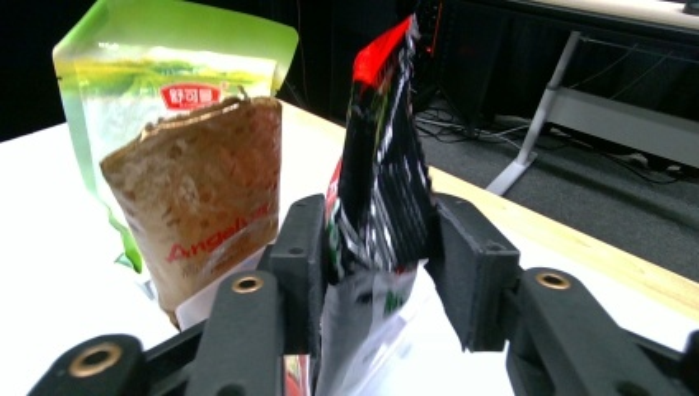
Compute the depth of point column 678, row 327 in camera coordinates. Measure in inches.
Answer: It's 11.3 in away.
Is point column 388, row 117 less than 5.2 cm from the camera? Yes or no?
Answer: no
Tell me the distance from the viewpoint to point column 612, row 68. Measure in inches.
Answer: The depth is 57.0 in.
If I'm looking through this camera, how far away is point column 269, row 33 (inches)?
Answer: Roughly 10.7 in from the viewpoint.
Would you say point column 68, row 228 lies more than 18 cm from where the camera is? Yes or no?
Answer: yes
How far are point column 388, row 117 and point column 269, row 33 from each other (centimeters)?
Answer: Roughly 22.6 cm in a straight line.
